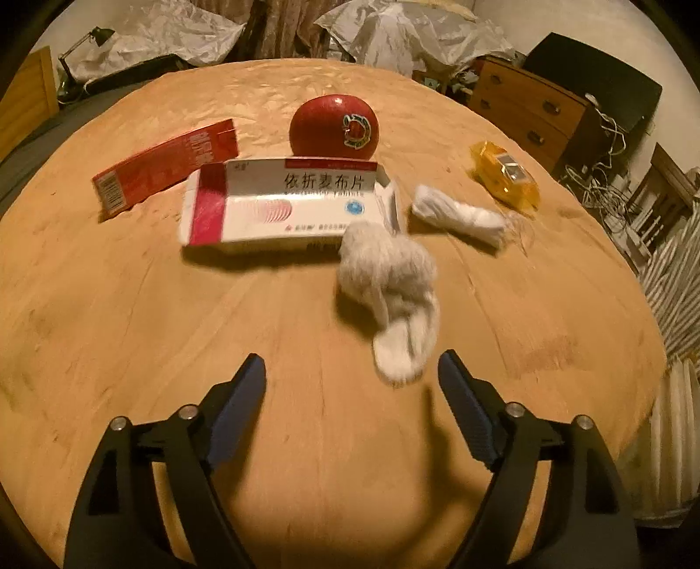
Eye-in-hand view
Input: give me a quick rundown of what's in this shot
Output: A dark two-fingered gripper is over a round tan-covered table holding two boxes, an apple, a bundled fuzzy white cloth-like item, a white bundle and a yellow-orange packet, with a cluttered room behind.
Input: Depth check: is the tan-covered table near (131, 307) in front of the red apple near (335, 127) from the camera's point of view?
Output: Yes
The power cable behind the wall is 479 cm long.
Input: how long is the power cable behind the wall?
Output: 479 cm
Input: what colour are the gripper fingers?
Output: They're black or very dark grey.
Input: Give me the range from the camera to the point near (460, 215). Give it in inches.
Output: Around 7.2 inches.
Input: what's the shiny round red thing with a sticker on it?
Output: It's an apple.
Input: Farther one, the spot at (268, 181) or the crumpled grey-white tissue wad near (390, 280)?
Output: the spot at (268, 181)
